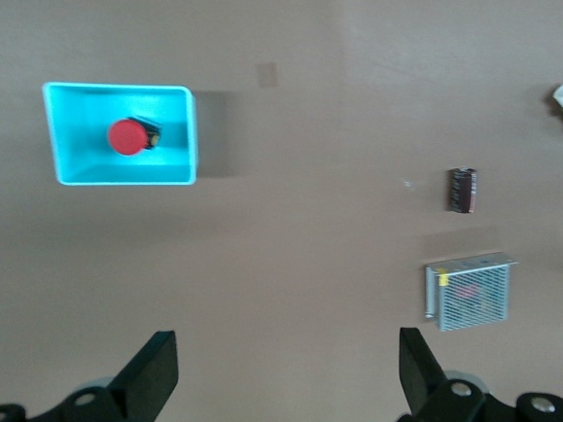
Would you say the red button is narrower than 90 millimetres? Yes
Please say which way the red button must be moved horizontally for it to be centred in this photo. Right
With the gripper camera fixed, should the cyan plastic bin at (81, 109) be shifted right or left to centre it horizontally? Right
